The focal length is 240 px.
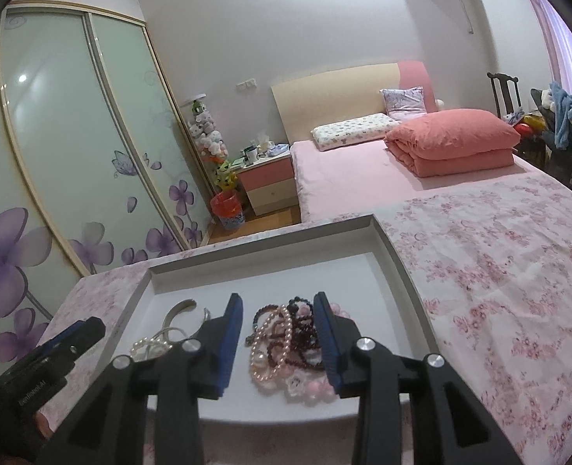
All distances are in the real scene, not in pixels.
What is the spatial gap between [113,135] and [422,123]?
5.751ft

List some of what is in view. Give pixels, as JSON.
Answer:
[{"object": "flowered wardrobe", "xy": [65, 163]}, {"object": "cuff bangle", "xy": [178, 311]}, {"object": "floral cloth", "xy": [494, 280]}]

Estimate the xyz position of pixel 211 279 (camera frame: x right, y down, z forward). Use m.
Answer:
(-0.100, 0.062, 0.306)

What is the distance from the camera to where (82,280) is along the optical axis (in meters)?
0.467

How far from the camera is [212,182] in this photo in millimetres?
2201

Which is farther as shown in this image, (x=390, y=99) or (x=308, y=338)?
(x=390, y=99)

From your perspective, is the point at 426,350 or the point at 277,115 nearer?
the point at 426,350

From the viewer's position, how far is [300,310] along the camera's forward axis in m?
0.209

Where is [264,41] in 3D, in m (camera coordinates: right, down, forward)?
(-0.166, -1.673, 1.599)

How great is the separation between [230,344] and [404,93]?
7.457 feet

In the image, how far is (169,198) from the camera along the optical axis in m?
1.591

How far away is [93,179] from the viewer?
934 mm

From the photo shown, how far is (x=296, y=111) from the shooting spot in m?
1.889

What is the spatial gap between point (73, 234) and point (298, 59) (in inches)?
81.47

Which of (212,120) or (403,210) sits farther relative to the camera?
(212,120)

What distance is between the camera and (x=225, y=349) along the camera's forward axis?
3.03 inches

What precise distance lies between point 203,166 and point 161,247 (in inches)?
42.29

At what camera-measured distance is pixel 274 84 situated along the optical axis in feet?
5.978
